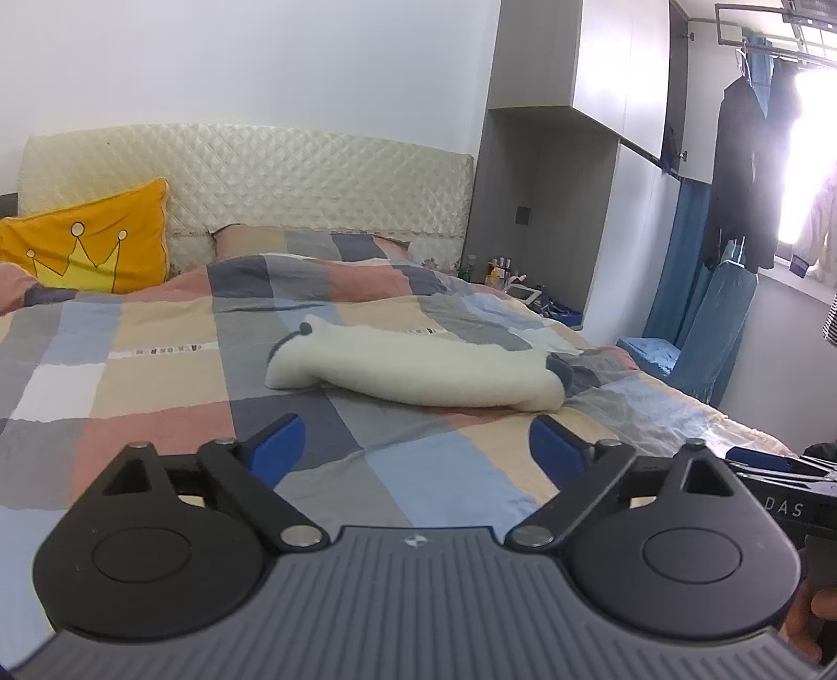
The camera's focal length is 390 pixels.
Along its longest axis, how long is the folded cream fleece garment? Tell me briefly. 516 mm end to end.
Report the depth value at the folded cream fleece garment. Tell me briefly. Its depth is about 650 mm.
